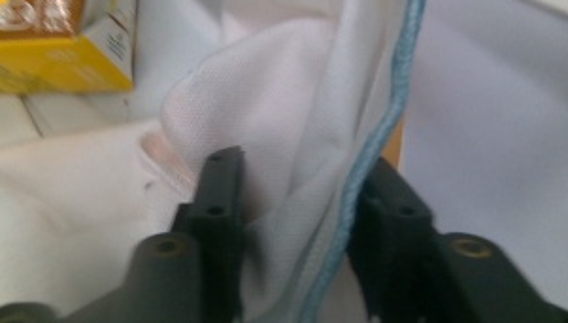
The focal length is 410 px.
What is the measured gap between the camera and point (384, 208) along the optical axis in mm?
77

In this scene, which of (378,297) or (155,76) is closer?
(378,297)

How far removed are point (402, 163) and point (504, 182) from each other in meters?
0.03

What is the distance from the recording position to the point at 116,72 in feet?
0.44

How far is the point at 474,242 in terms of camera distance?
0.07m

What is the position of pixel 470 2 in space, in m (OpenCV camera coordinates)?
(0.065, -0.055, 0.146)

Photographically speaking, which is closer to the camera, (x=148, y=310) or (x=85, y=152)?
(x=148, y=310)

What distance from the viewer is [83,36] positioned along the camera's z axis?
111 millimetres

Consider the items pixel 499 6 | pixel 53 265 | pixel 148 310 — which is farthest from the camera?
pixel 499 6

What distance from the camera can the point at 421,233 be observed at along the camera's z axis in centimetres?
7.5

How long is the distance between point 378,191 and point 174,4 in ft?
0.37

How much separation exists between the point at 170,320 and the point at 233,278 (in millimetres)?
24

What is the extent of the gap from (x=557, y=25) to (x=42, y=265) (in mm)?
179

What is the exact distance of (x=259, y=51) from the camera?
101 mm

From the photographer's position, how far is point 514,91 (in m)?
0.14

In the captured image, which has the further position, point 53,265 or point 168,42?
point 168,42

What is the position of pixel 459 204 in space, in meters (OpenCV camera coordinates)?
(0.056, 0.014, 0.136)

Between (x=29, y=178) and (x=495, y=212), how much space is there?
153mm

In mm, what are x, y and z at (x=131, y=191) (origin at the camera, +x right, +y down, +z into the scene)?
(-46, 9, 122)

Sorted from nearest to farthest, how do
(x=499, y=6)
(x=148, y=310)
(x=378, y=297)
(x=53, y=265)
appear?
1. (x=148, y=310)
2. (x=378, y=297)
3. (x=53, y=265)
4. (x=499, y=6)

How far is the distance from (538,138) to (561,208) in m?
0.02

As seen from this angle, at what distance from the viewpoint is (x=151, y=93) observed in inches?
5.81

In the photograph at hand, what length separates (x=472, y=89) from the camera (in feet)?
0.46
